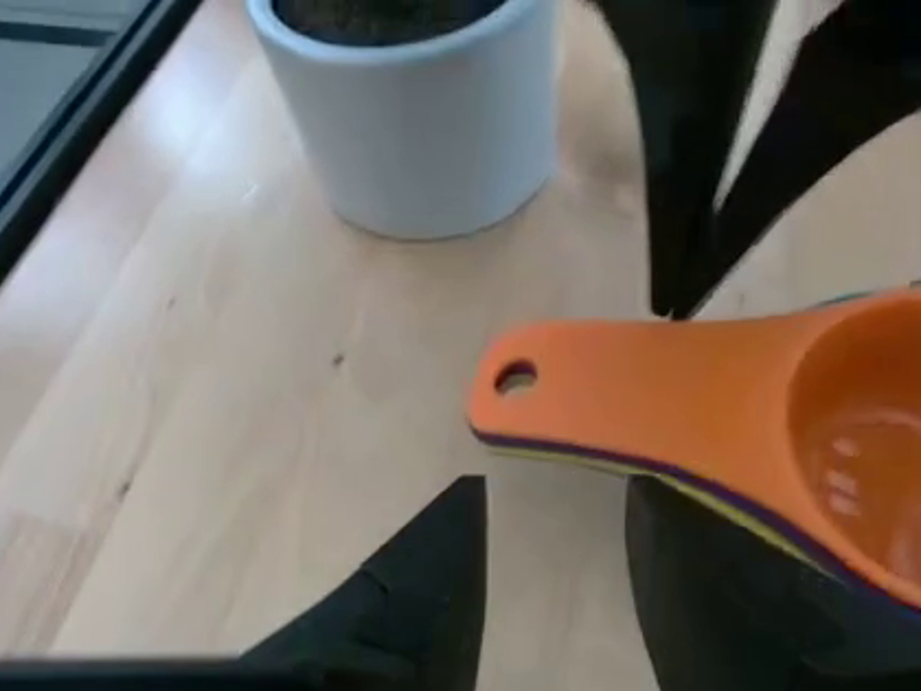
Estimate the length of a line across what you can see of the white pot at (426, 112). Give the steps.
Real size ≈ 8.4 cm
Edge pixels: (297, 119), (555, 119)
Size in the image = 555 - 297 = 258 px
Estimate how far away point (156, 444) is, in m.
0.22
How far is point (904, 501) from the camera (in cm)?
15.5
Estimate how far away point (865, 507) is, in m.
0.15
